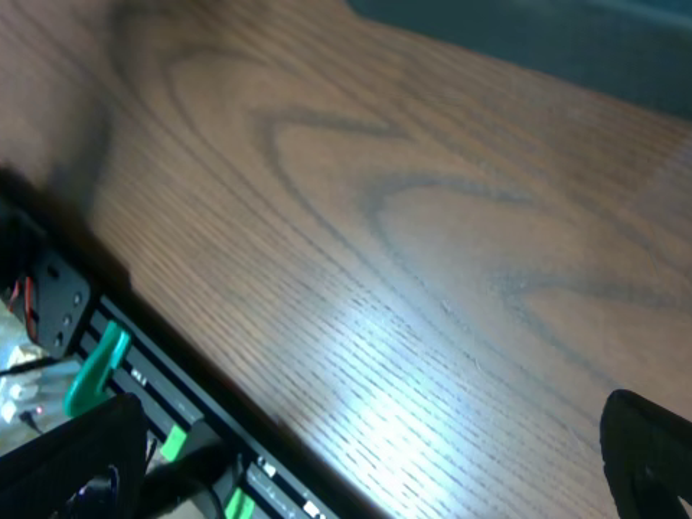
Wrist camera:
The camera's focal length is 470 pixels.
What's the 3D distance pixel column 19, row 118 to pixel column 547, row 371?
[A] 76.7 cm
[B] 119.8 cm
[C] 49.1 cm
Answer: [C]
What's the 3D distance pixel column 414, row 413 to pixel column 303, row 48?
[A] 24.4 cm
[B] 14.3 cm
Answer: [A]
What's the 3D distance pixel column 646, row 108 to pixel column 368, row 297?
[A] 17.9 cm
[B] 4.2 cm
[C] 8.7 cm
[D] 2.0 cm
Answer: [A]
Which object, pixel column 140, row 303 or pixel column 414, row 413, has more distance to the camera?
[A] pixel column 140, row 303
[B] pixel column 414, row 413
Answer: [A]
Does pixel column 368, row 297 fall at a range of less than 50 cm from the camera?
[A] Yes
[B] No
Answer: [A]
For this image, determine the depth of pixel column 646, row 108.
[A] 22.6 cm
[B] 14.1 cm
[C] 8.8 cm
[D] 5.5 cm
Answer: [A]
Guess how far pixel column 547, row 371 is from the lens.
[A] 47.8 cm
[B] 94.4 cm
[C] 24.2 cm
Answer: [C]
